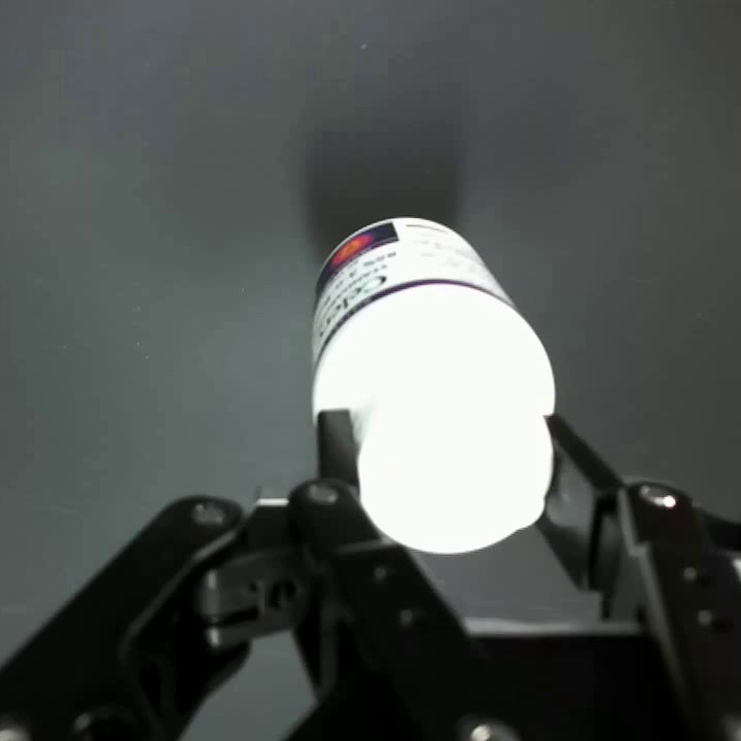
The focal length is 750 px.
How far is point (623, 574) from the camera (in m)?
0.113
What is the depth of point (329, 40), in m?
0.258
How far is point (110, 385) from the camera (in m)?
0.300
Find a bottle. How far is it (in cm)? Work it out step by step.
Location: (431, 358)
Opposite edges: (353, 424), (534, 332)
Span in the image = sqrt((534 - 353)^2 + (424 - 332)^2) = 203 px
Actual span ≈ 4.5 cm
Distance from the camera = focal length * actual span / span in the image = 750 * 4.5 / 203 = 16.6 cm
